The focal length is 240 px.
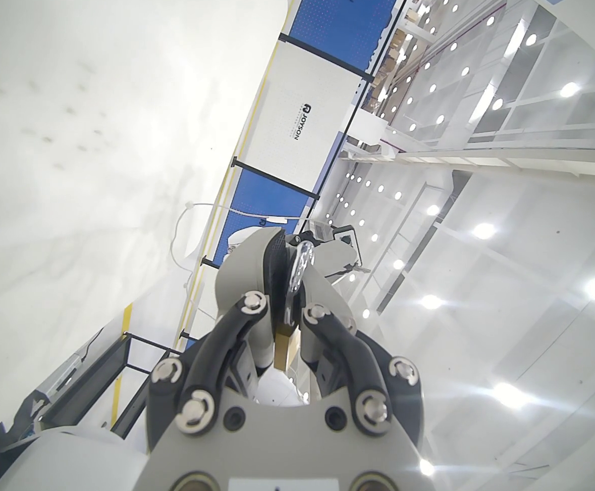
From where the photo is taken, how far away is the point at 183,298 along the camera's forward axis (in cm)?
376.0

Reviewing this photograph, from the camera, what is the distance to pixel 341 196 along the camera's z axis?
13.94 meters

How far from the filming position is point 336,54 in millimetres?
2507

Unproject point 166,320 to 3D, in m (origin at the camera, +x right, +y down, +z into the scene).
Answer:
(-1.854, 1.054, 3.304)

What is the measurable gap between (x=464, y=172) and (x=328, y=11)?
857.7 cm

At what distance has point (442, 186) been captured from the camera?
30.832ft

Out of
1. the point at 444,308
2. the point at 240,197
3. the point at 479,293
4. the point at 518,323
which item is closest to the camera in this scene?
the point at 240,197

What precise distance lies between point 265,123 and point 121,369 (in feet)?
9.57

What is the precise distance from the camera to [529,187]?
20.507 feet

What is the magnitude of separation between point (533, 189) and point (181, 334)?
902.7cm

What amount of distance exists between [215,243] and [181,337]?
2.06 m

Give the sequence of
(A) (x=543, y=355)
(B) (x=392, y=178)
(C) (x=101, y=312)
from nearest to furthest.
(C) (x=101, y=312)
(A) (x=543, y=355)
(B) (x=392, y=178)

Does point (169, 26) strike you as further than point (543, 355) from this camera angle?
No

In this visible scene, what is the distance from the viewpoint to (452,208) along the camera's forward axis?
27.903 ft

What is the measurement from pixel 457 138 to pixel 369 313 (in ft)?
24.82

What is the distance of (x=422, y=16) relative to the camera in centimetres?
1148.0

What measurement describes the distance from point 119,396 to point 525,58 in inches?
482.61

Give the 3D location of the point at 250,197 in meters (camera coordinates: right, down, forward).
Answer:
(-0.622, -0.639, 3.207)

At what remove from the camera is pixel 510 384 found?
213.34 inches

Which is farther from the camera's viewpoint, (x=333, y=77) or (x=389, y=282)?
(x=389, y=282)

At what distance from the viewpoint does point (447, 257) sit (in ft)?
26.61

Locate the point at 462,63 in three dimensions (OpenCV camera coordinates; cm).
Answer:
(641.7, -707.4, 912.0)

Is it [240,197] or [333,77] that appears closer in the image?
[333,77]
